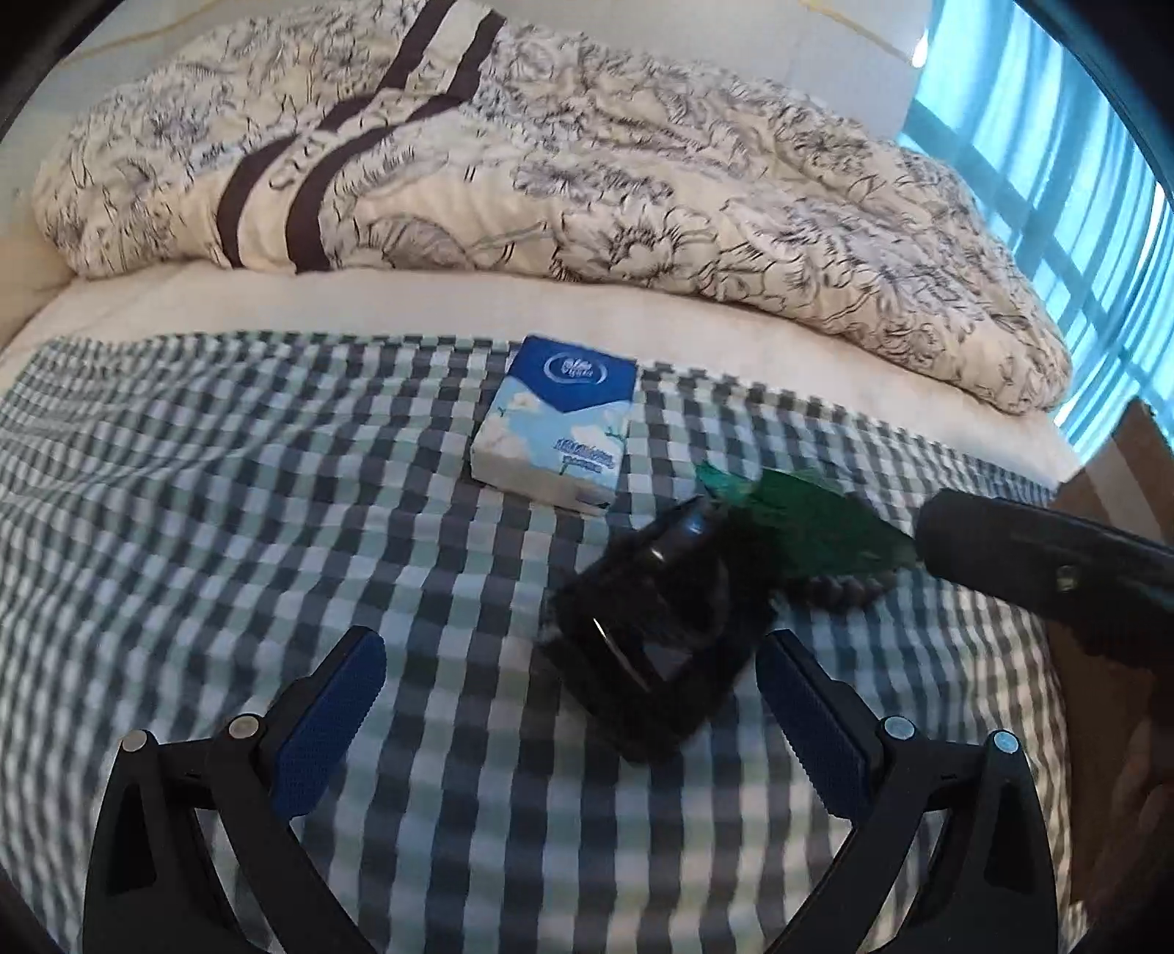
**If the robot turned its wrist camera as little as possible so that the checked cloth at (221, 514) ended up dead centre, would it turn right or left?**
Left

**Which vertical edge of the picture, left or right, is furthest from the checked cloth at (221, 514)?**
Right

